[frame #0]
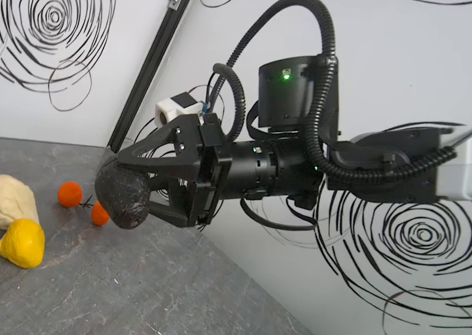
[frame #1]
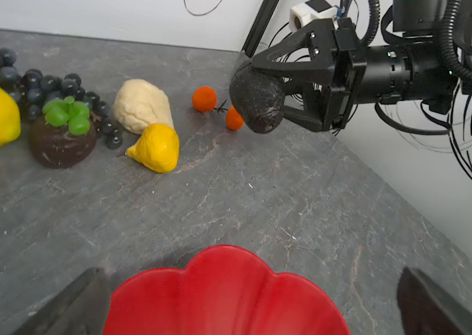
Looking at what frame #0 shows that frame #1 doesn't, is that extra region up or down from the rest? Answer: Up
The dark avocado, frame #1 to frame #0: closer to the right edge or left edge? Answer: Left edge
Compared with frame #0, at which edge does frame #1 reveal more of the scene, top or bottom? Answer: Bottom
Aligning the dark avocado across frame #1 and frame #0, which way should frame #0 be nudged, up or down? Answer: Up
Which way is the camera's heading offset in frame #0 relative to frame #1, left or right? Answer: Right
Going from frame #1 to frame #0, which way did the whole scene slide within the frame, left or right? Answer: Left
